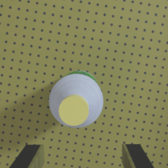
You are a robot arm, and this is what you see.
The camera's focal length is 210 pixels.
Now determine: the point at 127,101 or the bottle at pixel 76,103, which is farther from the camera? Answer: The point at 127,101
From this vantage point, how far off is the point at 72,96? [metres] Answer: 0.204 metres
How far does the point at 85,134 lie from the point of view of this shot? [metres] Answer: 0.374 metres
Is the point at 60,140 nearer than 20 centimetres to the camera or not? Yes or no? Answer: No
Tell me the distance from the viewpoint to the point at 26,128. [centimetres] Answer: 37.4 centimetres
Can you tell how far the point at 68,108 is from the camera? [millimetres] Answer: 206 millimetres
